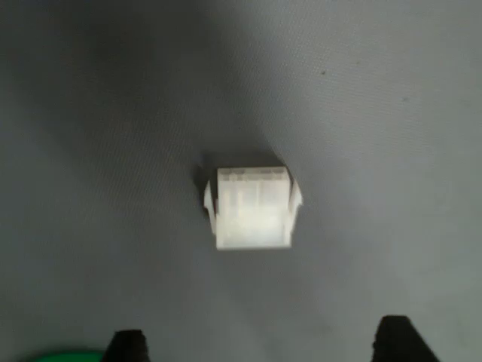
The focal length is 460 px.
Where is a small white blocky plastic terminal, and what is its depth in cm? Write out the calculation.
Location: (253, 215)
Opposite edges: (207, 209), (298, 207)
Size in pixels = √((298 - 207)² + (209 - 207)²) = 91 px
True size ≈ 3.1 cm
Distance from the camera = focal length · true size / size in pixels = 460 · 3.1 / 91 = 15.7 cm
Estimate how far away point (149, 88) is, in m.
0.141
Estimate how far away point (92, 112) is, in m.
0.143
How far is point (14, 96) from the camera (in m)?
0.140
